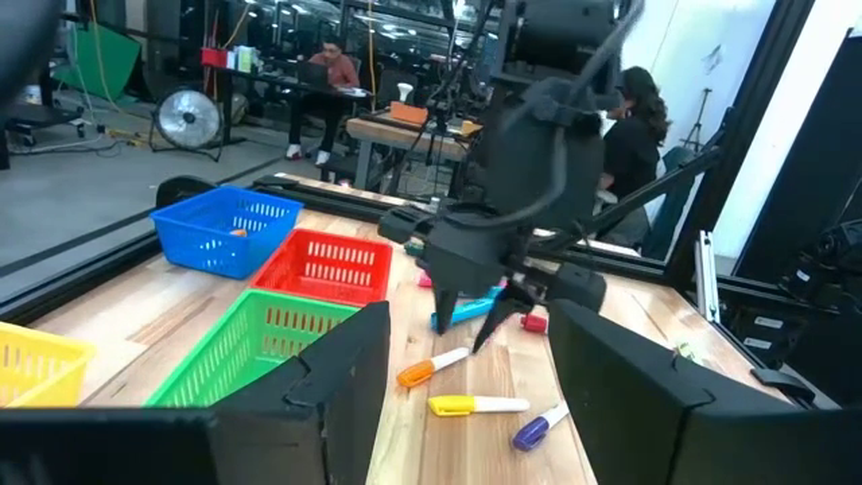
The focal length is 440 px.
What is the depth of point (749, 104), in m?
0.636
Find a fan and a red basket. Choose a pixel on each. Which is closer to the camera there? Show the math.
Fan: at (186, 115), depth ≈ 350.6 cm
Red basket: at (325, 267), depth ≈ 50.9 cm
Comparison: 50.9 < 350.6
Closer: red basket
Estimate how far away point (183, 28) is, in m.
3.939
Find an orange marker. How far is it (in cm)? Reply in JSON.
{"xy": [418, 372], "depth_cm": 37.9}
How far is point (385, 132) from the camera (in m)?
1.841
